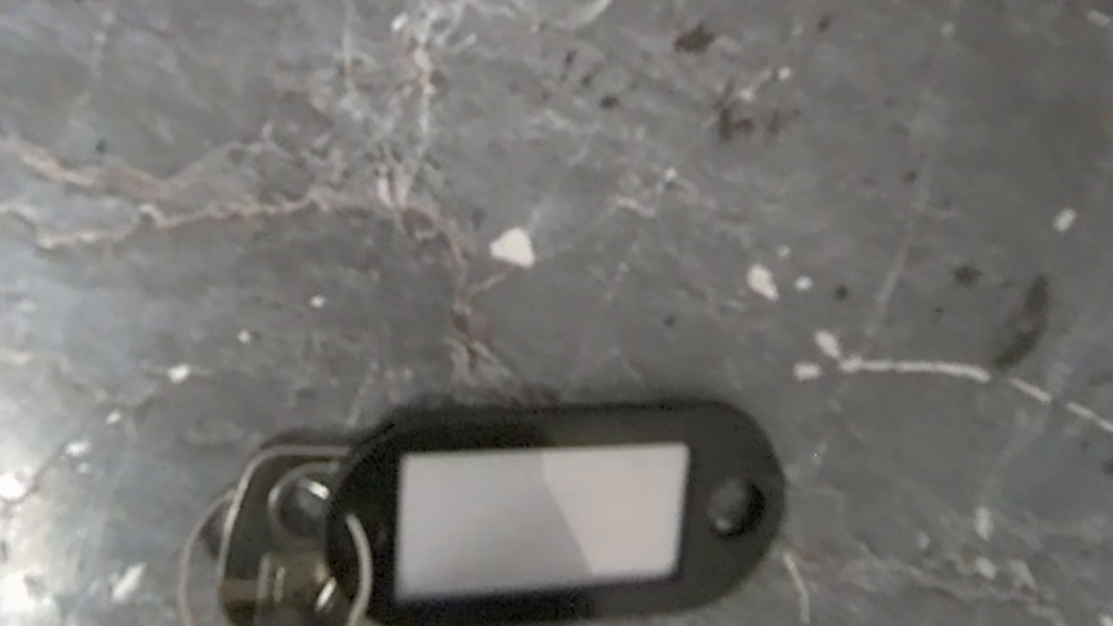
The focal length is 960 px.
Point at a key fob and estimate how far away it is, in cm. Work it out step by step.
Location: (598, 509)
Edges: (328, 529), (784, 492)
Apparent size = sqrt((784 - 328)**2 + (529 - 492)**2) = 457 px
Real size ~ 4.8 cm
Distance from the camera = focal length * real size / apparent size = 960 * 4.8 / 457 = 10.1 cm
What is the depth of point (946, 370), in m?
0.105
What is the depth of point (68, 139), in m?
0.084
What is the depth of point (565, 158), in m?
0.092
